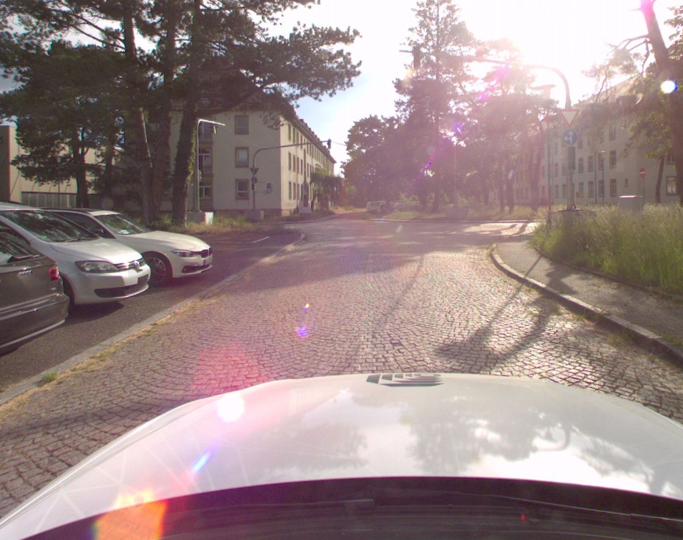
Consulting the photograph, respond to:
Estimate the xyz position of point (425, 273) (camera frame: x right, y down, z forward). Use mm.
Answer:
(1893, 61, 10028)

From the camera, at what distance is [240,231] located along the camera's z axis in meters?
22.8

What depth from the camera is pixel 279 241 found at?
64.0ft

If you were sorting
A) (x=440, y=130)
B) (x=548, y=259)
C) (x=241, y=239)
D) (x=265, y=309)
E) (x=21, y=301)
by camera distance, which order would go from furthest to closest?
(x=440, y=130) > (x=241, y=239) > (x=548, y=259) > (x=265, y=309) > (x=21, y=301)

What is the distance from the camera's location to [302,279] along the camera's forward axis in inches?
379

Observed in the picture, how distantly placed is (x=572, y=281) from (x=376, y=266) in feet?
14.9

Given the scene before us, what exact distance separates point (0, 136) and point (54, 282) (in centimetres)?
5830

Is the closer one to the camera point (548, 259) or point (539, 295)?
point (539, 295)

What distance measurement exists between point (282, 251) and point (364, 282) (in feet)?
24.4

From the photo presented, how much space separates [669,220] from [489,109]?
3262cm

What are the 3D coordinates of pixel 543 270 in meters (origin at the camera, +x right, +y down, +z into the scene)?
(4.36, 0.04, 9.43)

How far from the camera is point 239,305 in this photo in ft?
24.9

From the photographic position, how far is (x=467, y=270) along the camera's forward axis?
10.4 meters

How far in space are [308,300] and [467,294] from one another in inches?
104

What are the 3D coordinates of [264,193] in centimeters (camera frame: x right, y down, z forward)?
(-803, -830, 5011)

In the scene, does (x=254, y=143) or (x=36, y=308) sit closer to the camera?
(x=36, y=308)

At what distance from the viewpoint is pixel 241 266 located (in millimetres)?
12537

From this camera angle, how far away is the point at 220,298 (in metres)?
8.60

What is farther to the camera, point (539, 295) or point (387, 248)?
point (387, 248)

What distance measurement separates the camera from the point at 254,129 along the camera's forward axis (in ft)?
162

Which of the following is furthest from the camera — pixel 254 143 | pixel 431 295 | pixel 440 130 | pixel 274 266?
pixel 254 143

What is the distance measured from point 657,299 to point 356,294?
4.61 metres

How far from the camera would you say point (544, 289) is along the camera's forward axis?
762cm
